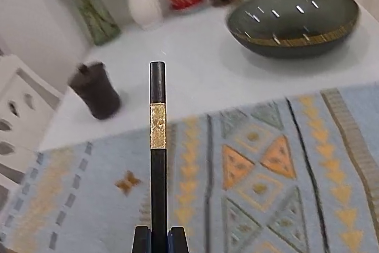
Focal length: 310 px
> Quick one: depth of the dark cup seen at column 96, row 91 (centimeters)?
That's 56.2 centimeters.
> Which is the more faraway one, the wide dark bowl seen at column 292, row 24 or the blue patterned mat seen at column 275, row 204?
That would be the wide dark bowl.
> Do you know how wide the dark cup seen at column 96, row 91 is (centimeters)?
Somewhere near 6.4 centimeters.
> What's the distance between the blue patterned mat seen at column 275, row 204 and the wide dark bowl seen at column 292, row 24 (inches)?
The distance is about 15.6 inches.
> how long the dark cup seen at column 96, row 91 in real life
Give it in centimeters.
around 12.0 centimeters
